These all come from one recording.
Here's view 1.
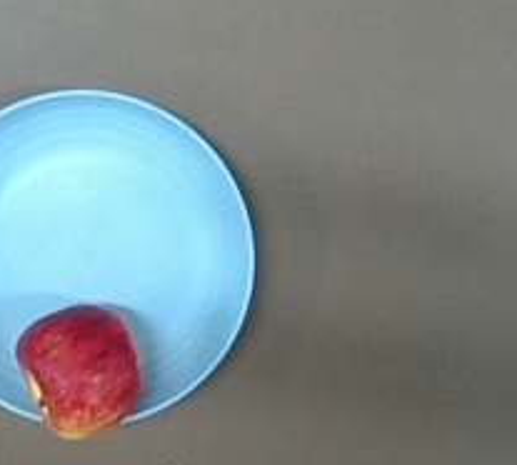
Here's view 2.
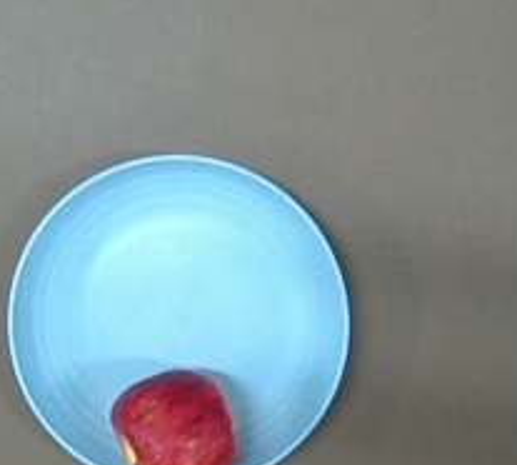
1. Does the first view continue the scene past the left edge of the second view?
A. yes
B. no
B.
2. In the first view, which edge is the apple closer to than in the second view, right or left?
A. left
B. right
A.
